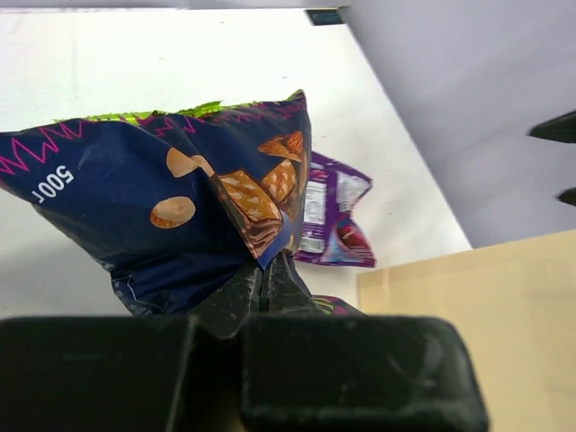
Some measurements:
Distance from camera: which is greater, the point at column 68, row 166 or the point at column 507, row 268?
Of the point at column 68, row 166 and the point at column 507, row 268, the one with the larger depth is the point at column 507, row 268.
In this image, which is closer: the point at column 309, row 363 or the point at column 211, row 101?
Of the two, the point at column 309, row 363 and the point at column 211, row 101, the one nearest the camera is the point at column 309, row 363.
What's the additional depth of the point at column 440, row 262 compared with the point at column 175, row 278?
In this image, the point at column 440, row 262 is behind the point at column 175, row 278 by roughly 0.271 m.
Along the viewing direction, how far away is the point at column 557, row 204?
The camera is separated from the point at column 557, row 204 by 0.654 m.
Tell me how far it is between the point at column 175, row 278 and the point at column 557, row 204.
The real-world distance between the point at column 175, row 278 and the point at column 557, row 204 is approximately 0.764 m.
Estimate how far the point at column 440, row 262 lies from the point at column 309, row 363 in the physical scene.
The vector from the point at column 309, row 363 to the point at column 440, row 262 has a length of 0.416 m.
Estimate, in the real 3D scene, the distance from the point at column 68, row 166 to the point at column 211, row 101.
The estimated distance from the point at column 211, row 101 to the point at column 68, row 166 is 0.372 m.
